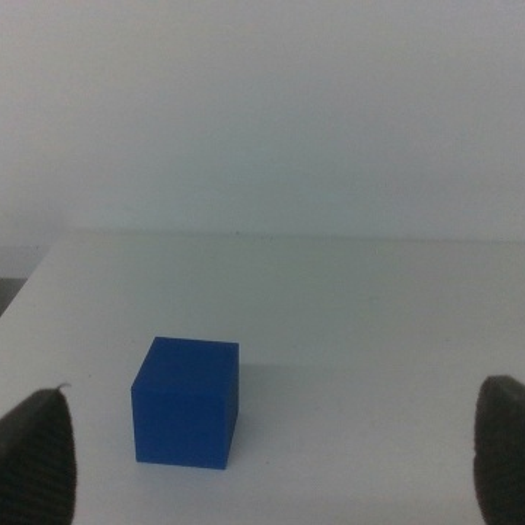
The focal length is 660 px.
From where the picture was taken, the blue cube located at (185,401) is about 34.2 centimetres away.
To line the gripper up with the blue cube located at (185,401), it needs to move 3.9 centimetres left.
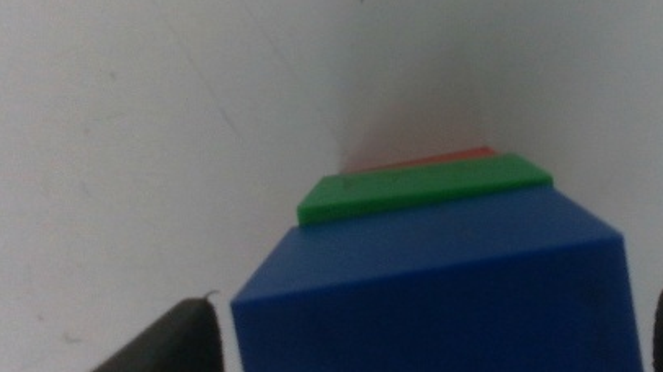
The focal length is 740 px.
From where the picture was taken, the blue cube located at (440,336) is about 11.8 centimetres away.
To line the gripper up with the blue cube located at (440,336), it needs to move 0.1 centimetres left.
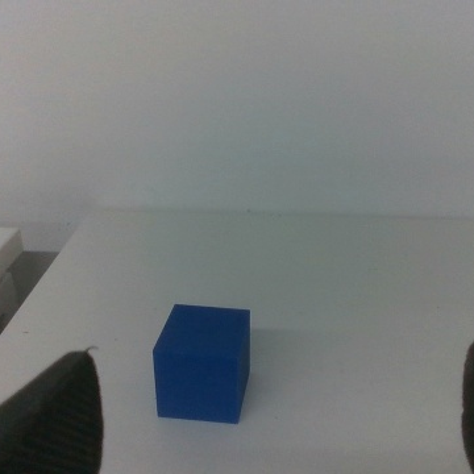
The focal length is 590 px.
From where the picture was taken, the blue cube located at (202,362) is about 34.3 centimetres away.
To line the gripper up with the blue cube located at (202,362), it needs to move 3.9 centimetres left.
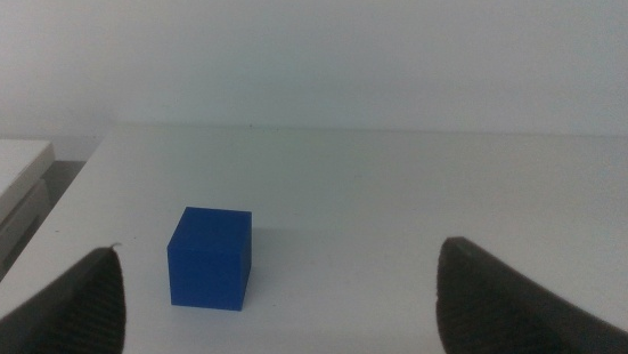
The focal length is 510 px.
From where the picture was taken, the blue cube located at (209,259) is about 34.3 centimetres away.
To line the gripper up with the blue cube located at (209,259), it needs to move 4.0 centimetres left.
